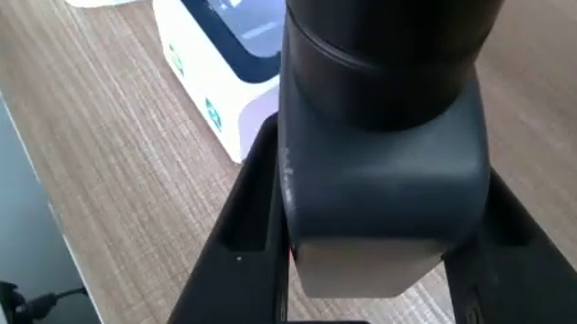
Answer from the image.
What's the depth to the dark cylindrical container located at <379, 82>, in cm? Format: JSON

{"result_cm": 6.2}

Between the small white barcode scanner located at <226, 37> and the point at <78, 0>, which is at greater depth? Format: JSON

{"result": "point at <78, 0>"}

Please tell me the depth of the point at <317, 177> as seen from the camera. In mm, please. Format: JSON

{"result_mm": 74}

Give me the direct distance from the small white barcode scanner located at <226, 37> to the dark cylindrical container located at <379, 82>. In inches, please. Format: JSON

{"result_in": 6.4}

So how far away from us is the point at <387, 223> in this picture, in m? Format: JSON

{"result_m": 0.077}

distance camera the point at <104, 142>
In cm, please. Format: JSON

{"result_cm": 24.9}

